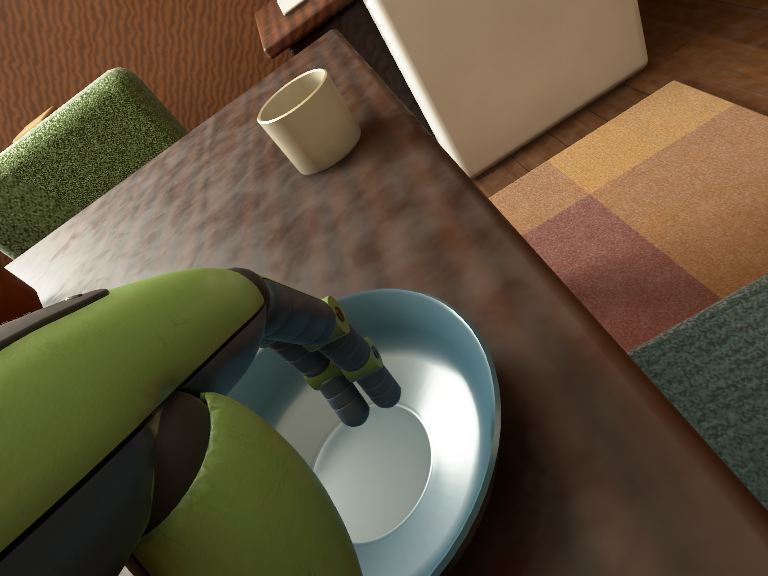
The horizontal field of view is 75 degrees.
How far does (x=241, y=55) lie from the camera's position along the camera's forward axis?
197.1 centimetres

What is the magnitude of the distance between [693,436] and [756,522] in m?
0.04

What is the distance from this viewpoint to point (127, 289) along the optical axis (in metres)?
0.09

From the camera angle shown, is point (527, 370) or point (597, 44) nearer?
point (527, 370)

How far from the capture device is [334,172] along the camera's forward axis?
1.767ft

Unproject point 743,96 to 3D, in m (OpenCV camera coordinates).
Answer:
(0.965, -0.514, 1.349)

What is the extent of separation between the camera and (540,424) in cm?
24.7

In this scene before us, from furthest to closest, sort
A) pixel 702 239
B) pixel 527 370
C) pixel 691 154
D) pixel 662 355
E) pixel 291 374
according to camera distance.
1. pixel 691 154
2. pixel 702 239
3. pixel 662 355
4. pixel 291 374
5. pixel 527 370

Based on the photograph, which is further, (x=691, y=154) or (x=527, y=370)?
(x=691, y=154)

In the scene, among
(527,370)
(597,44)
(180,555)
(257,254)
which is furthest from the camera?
(597,44)

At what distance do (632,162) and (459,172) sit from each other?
1161mm

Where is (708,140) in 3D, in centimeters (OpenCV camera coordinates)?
(83.3, -37.9, 129.0)

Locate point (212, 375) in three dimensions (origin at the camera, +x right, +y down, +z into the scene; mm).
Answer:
(-31, 16, 90)

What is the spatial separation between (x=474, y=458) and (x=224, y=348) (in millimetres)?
171

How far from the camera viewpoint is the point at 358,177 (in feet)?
1.65

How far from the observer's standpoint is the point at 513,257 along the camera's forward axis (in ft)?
1.07

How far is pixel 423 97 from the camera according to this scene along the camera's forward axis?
4.948 ft

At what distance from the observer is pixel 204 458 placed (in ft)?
0.24

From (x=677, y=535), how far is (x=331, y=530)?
0.557 ft

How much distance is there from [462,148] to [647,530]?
154.1 centimetres

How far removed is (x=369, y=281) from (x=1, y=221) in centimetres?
183.0

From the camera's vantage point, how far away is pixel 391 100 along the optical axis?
0.58 meters
